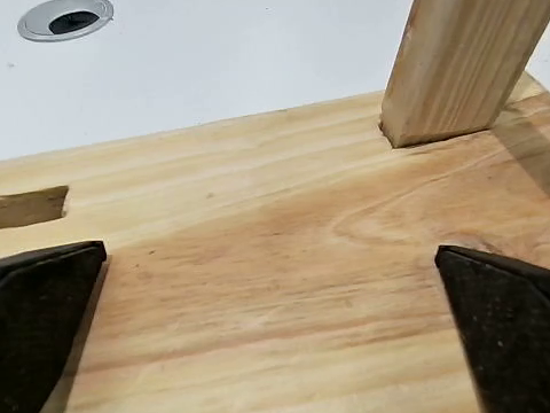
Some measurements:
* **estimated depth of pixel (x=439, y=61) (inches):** 4
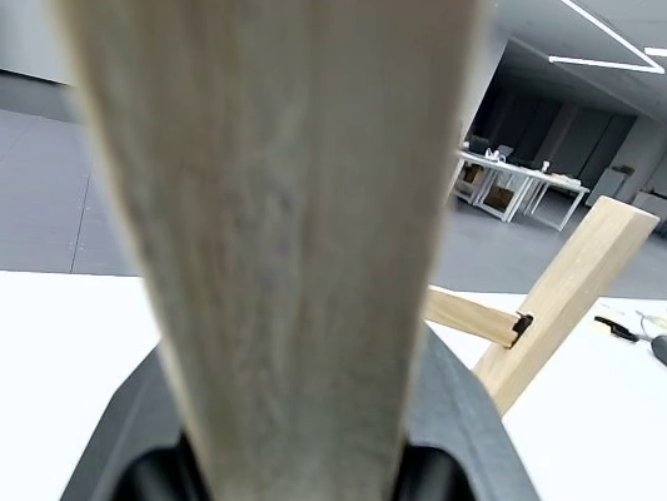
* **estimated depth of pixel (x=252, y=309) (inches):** 2
